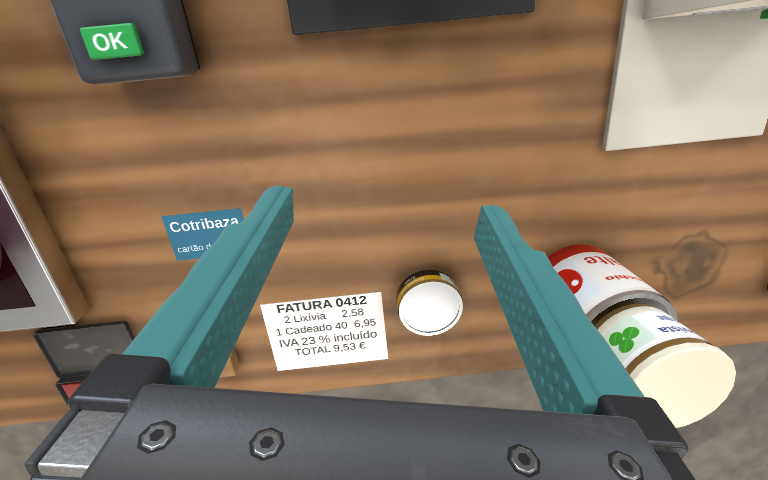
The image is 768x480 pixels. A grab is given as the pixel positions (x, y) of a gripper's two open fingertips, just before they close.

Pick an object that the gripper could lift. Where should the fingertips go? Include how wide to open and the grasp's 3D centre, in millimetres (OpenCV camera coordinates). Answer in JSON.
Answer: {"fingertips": [[391, 307], [463, 287]], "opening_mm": 90, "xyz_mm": [53, 70, 464]}

